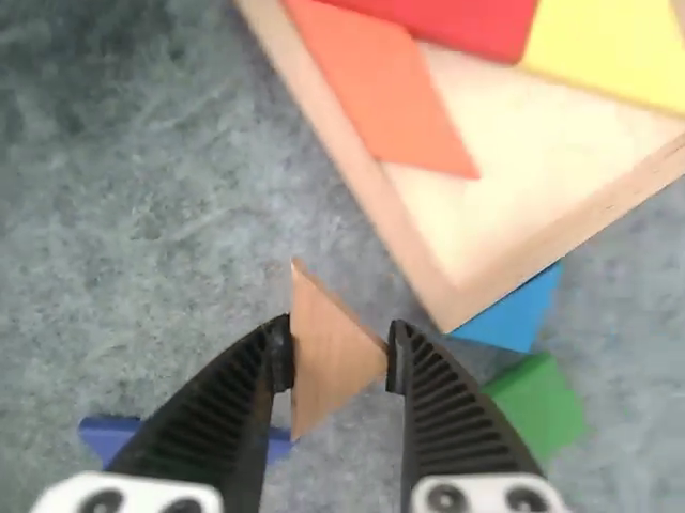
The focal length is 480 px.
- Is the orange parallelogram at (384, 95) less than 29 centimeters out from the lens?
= yes
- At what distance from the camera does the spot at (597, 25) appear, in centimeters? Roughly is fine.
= 15
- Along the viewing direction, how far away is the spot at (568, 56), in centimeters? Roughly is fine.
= 15
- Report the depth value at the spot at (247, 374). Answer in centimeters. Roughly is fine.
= 10
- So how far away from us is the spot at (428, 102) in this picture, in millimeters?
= 142
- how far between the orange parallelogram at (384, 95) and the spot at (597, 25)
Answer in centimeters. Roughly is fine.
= 7
